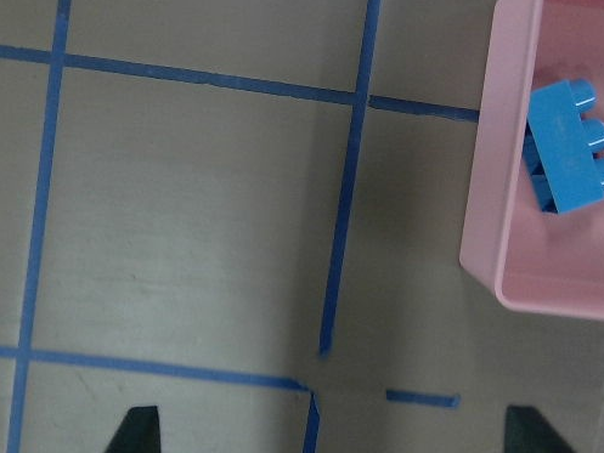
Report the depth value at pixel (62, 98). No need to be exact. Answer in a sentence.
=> The camera is separated from pixel (62, 98) by 44 centimeters.
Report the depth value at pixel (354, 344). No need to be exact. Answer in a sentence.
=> The camera is separated from pixel (354, 344) by 46 centimeters.
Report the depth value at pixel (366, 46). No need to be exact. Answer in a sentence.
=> The camera is separated from pixel (366, 46) by 44 centimeters.
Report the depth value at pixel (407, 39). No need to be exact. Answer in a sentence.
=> The camera is separated from pixel (407, 39) by 44 centimeters.
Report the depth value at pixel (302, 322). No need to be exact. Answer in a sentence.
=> The camera is separated from pixel (302, 322) by 46 centimeters.
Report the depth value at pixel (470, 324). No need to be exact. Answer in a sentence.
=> The camera is separated from pixel (470, 324) by 46 centimeters.
